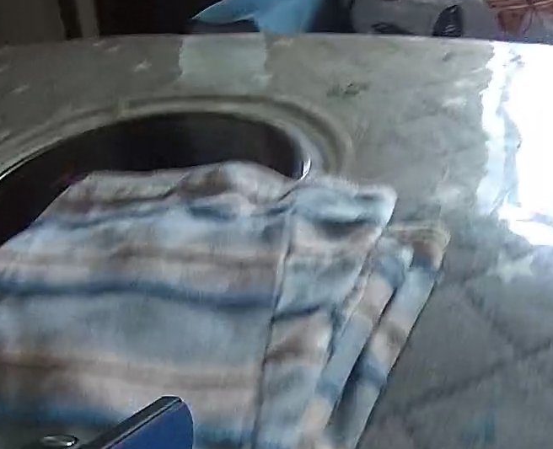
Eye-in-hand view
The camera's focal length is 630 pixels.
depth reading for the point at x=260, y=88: 50.9 cm
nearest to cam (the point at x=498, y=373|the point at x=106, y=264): the point at x=498, y=373
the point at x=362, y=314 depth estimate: 21.8 cm
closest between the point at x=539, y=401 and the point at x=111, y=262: the point at x=539, y=401
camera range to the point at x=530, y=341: 22.0 cm
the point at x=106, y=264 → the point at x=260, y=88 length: 28.9 cm
